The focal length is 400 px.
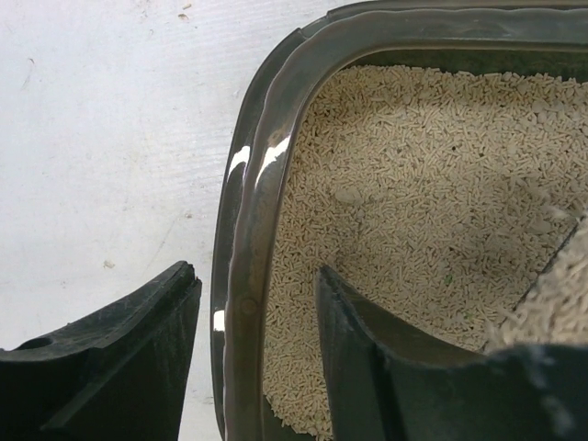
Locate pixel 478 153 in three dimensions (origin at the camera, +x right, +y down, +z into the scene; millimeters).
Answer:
(101, -37, 226)

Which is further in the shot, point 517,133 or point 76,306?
point 76,306

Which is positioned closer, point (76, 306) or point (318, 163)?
point (318, 163)

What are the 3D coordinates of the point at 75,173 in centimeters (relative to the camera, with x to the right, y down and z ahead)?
(-15.5, -3.4, 27.1)

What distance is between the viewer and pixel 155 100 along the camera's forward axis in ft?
0.851

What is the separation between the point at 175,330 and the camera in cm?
11.0

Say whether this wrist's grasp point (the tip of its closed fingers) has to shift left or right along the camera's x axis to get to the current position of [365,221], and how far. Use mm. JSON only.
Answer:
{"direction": "right", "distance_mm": 56}

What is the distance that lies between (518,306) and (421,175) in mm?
94

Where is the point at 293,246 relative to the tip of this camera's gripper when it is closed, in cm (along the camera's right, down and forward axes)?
(1.4, -0.3, 8.7)

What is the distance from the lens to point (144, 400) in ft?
0.279

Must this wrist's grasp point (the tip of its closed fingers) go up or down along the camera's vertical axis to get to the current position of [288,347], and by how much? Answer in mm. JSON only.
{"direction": "down", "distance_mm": 60}

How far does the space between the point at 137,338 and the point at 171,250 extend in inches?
7.66

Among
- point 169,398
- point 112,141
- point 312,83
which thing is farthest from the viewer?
point 112,141

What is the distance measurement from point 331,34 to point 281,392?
0.670 ft

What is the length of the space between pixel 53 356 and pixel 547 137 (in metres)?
0.249

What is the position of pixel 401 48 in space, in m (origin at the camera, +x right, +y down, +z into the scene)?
(0.039, -0.062, 0.146)

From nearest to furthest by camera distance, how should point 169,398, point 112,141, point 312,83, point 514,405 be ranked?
point 514,405
point 169,398
point 312,83
point 112,141

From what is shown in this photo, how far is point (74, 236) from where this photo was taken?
27.6 cm

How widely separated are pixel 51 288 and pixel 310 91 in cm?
25.3

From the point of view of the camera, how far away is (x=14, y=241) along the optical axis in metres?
0.283

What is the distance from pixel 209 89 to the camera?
10.02 inches

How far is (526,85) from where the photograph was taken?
0.222 metres

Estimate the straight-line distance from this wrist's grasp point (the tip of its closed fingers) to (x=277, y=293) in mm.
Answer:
92

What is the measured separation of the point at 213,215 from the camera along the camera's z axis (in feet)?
0.862

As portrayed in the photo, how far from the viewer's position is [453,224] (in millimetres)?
230

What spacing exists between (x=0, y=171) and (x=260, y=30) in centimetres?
21.5

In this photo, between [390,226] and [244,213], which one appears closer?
[244,213]
